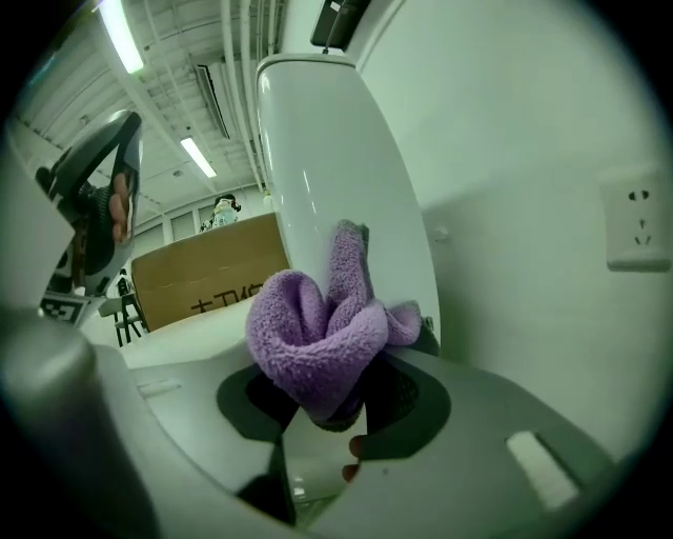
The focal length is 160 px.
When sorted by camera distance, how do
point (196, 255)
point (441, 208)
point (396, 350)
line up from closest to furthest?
point (396, 350) < point (441, 208) < point (196, 255)

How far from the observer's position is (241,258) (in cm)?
43.7

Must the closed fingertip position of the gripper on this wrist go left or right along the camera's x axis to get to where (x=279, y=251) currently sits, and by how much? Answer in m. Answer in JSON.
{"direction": "left", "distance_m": 0.165}

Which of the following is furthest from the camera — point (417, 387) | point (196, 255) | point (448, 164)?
point (196, 255)

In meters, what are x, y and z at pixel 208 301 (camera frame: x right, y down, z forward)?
(-0.389, 0.119, 0.404)

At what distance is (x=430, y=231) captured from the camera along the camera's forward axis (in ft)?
0.90

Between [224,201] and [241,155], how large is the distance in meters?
3.24

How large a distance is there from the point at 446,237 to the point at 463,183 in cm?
9.5

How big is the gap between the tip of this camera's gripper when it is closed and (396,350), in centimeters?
5.2

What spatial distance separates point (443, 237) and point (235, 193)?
4896 mm

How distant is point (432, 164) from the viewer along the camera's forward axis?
8.82 inches

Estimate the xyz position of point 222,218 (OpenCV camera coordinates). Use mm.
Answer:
(-491, -193, 592)

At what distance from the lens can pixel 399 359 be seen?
0.06 meters

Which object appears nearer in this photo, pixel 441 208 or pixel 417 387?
pixel 417 387

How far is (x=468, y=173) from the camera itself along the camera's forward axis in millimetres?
172

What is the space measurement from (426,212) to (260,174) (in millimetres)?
4124

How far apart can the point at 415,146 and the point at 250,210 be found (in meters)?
4.46

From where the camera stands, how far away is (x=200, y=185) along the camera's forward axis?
2.97 m

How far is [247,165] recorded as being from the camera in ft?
10.19

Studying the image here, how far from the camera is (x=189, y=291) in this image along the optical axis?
1.267ft

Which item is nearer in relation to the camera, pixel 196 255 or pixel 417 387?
pixel 417 387

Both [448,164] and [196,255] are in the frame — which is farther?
[196,255]

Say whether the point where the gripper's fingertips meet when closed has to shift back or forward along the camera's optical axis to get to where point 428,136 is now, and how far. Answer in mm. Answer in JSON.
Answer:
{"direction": "forward", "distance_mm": 100}

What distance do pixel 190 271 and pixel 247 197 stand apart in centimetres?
431.2

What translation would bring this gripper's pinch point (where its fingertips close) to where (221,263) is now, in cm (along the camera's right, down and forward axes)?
(-33.7, -5.0, 31.3)

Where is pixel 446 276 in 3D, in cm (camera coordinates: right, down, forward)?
(21.0, 2.6, 26.4)

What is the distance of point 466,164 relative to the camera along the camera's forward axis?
0.17m
